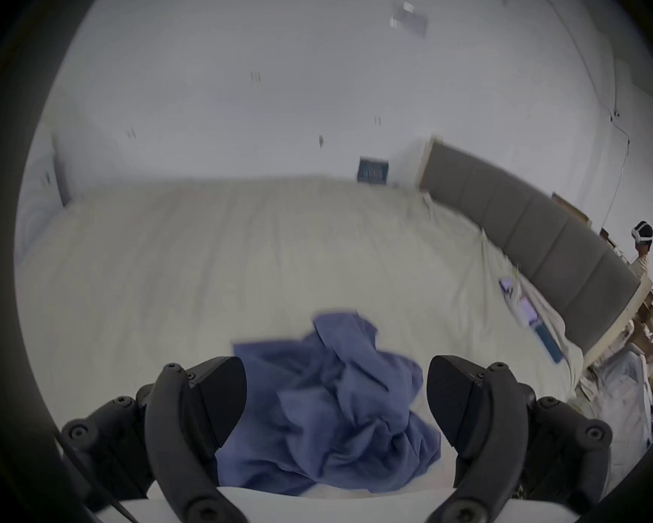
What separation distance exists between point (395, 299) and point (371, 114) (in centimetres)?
93.0

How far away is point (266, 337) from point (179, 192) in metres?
0.735

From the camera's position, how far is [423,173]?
40.77 inches

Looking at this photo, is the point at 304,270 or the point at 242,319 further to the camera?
the point at 304,270

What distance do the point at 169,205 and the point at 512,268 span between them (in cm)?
120.8

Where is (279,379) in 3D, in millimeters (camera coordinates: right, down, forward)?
(-66, 163, 262)

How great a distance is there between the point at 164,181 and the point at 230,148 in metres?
0.385

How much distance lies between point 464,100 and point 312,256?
1.339 meters

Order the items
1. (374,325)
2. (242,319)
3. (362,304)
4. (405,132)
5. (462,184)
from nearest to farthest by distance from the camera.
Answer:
1. (242,319)
2. (374,325)
3. (362,304)
4. (462,184)
5. (405,132)

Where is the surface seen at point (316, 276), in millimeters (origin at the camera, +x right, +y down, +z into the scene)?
(-22, 31, 446)

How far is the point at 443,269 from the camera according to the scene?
0.523 metres

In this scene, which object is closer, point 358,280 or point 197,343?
point 197,343

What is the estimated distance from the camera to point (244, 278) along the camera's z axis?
0.408 meters

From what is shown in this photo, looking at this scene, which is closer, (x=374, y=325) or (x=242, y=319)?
(x=242, y=319)

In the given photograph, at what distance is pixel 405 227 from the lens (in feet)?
2.213

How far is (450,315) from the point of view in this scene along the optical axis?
1.331 feet

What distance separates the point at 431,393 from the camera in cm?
8.8

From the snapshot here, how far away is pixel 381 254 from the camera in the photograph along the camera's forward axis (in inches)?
21.36

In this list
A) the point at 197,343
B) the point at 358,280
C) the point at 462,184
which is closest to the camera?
the point at 197,343

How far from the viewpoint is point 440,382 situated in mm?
81

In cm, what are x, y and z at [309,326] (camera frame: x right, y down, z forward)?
(-3.0, 11.1, 35.1)

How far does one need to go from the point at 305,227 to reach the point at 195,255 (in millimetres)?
298

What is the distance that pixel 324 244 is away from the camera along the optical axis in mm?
541
